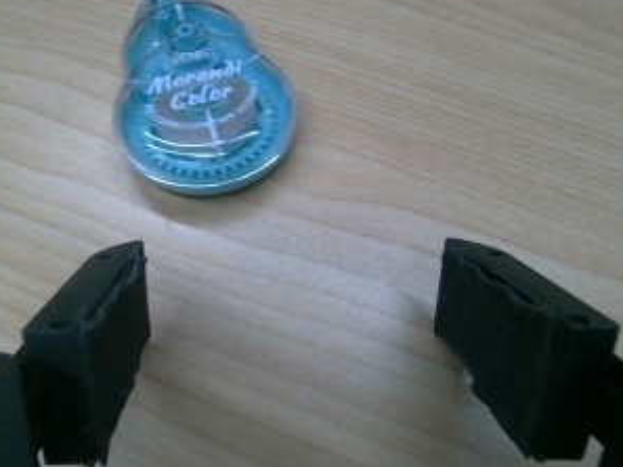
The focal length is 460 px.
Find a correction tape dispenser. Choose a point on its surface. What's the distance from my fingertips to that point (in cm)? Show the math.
Where the fingertips would meet: at (289, 262), depth ~ 11.2 cm
Correction tape dispenser: at (206, 109), depth ~ 12.0 cm
Forward = object depth - fingertip depth = 12.0 - 11.2 = 0.8 cm
Right of the fingertips ~ -2.1 cm
Down from the fingertips ~ -4.0 cm
Total distance = sqrt(forward**2 + right**2 + down**2) = sqrt(0.8**2 + (-2.1)**2 + (-4.0)**2) = 4.6 cm
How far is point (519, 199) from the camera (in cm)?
12.4
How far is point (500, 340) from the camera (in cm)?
7.3
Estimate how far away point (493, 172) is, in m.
0.129
